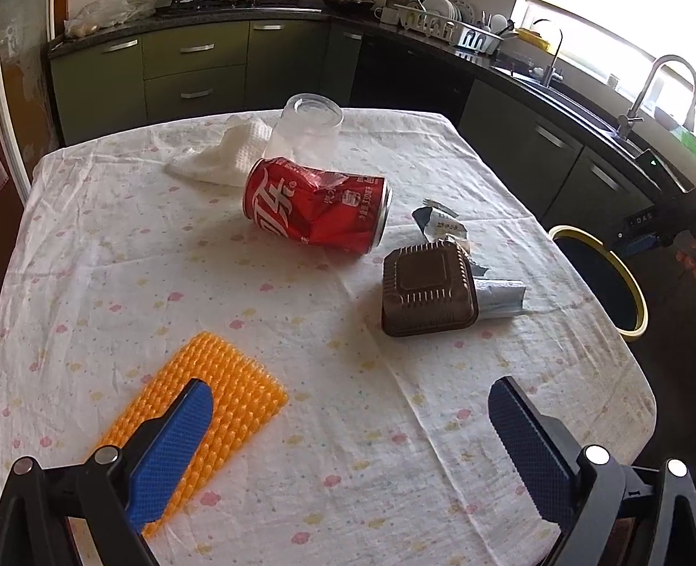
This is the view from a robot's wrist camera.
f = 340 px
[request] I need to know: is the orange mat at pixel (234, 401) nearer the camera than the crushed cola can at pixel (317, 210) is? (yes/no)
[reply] Yes
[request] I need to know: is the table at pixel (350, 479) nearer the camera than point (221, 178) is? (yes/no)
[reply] Yes
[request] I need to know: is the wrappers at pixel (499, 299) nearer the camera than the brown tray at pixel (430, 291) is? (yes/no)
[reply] No
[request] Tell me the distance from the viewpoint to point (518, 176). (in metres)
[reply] Approx. 0.874 metres
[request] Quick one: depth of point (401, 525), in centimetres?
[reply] Approx. 15.6 centimetres
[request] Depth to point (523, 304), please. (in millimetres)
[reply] Approx. 287 millimetres
